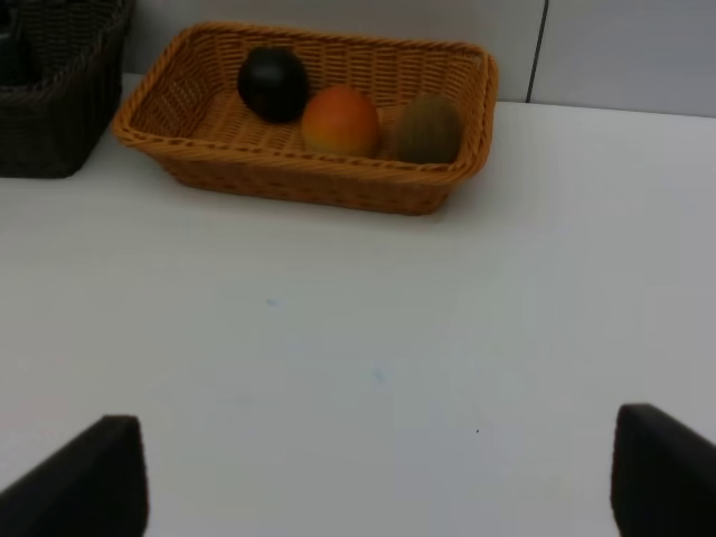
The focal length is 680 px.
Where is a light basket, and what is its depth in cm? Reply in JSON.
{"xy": [302, 185], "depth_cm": 53.6}
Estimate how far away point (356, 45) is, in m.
0.64
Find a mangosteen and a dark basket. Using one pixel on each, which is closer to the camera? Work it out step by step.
Mangosteen: pixel (273, 84), depth ≈ 59.5 cm
Dark basket: pixel (55, 101), depth ≈ 52.7 cm
Compare the depths: 52.7 < 59.5
Closer: dark basket
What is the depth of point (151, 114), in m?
0.57
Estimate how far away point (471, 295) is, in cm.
49.4
